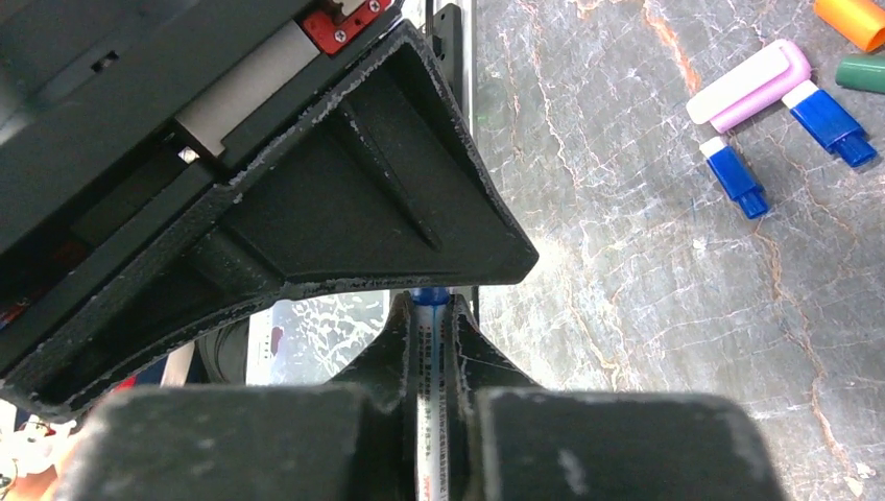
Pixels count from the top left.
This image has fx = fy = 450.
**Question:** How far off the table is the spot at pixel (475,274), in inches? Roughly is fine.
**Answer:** 6 inches

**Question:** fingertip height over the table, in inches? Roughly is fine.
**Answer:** 6 inches

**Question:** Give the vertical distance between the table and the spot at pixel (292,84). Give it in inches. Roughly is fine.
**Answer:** 8 inches

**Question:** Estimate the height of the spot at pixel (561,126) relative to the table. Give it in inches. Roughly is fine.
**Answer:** 0 inches

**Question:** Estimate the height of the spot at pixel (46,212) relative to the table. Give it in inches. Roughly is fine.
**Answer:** 10 inches

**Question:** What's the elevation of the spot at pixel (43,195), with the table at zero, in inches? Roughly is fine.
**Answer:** 10 inches

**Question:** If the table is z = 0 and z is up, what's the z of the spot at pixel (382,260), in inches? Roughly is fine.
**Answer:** 7 inches

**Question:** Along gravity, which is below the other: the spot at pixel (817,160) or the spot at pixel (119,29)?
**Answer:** The spot at pixel (817,160)

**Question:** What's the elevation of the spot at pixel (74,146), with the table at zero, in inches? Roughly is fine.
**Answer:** 9 inches

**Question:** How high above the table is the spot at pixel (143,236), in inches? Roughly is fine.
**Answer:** 9 inches

